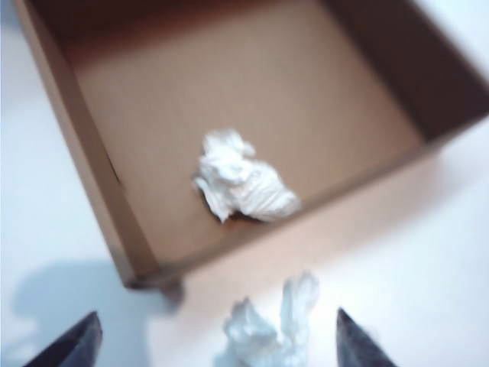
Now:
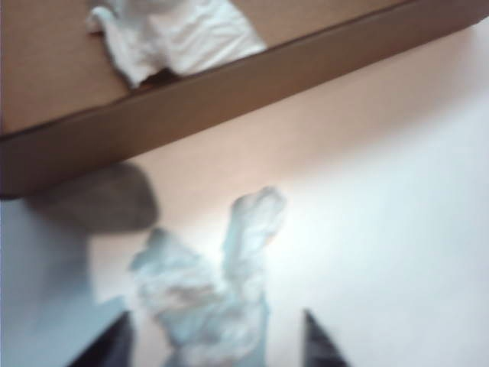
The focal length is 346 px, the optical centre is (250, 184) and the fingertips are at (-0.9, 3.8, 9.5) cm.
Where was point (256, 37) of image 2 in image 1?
[286, 189]
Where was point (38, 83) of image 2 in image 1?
[167, 224]
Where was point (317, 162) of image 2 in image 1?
[338, 253]
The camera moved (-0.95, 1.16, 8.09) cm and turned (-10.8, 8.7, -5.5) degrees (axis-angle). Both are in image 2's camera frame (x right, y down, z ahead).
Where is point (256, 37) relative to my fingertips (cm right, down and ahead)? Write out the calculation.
In image 1: (286, 189)
Lens distortion: small
Corrected for the turn = (286, 189) rotated by (10.8, -8.7, 5.5) degrees = (236, 124)
Disparity in y = 124 − 37 = 87 px
Pixels from centre = 124 − 184 = -60 px
Depth = (focal length × move down − pixels from centre × move ahead) ÷ disparity = (346 × 1.16 − (-60) × 8.09) ÷ 87 = (401.36 − (-485.4)) ÷ 87 = 886.76 ÷ 87 = 10.2 cm
Right of the camera = (x − centre x) × depth ÷ focal length = (256 − 250) × 10.2 ÷ 346 = 0.2 cm
Down from the camera = (y − centre y) × depth ÷ focal length = (37 − 184) × 10.2 ÷ 346 = -4.3 cm
Offset = (right, down, depth) − fingertips = (0.2, -4.3, 10.2) − (-0.9, 3.8, 9.5) = (1.1, -8.1, 0.7) cm
Between the fingers? no
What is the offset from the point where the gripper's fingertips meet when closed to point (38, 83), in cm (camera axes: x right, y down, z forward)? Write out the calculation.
In image 1: (167, 224)
Lens distortion: small
Corrected for the turn = (167, 224) rotated by (10.8, -8.7, 5.5) degrees = (109, 148)
Disparity in x = 109 − 38 = 71 px
Pixels from centre = 109 − 250 = -141 px
Depth = (focal length × move right − pixels from centre × move ahead) ÷ disparity = (346 × (-0.95) − (-141) × 8.09) ÷ 71 = (-328.7 − (-1140.69)) ÷ 71 = 811.99 ÷ 71 = 11.4 cm
Right of the camera = (x − centre x) × depth ÷ focal length = (38 − 250) × 11.4 ÷ 346 = -7.0 cm
Down from the camera = (y − centre y) × depth ÷ focal length = (83 − 184) × 11.4 ÷ 346 = -3.3 cm
Offset = (right, down, depth) − fingertips = (-7.0, -3.3, 11.4) − (-0.9, 3.8, 9.5) = (-6.1, -7.1, 1.9) cm
Between the fingers? no
